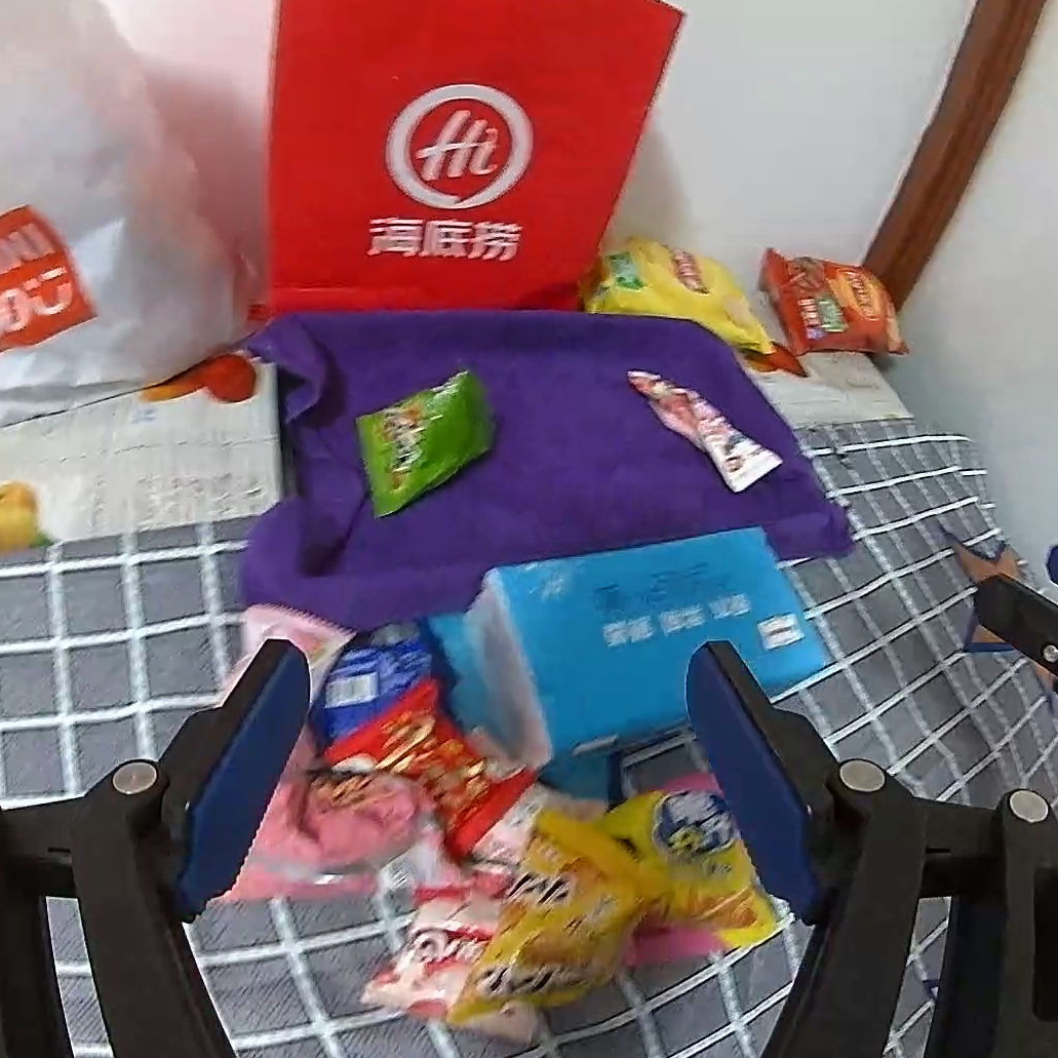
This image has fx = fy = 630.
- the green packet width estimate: 0.052 m.
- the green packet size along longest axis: 0.077 m.
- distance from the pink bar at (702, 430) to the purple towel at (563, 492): 0.115 m.
